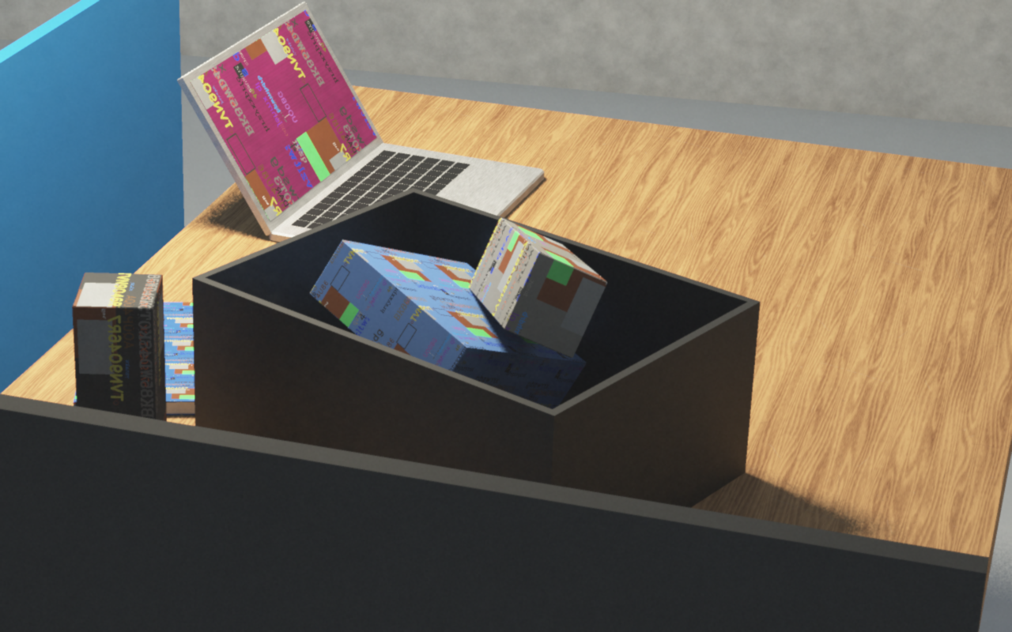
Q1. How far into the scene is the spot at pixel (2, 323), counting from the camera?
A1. 273 cm

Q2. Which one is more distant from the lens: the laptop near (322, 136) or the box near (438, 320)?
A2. the laptop

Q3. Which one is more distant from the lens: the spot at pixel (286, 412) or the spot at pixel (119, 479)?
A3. the spot at pixel (286, 412)

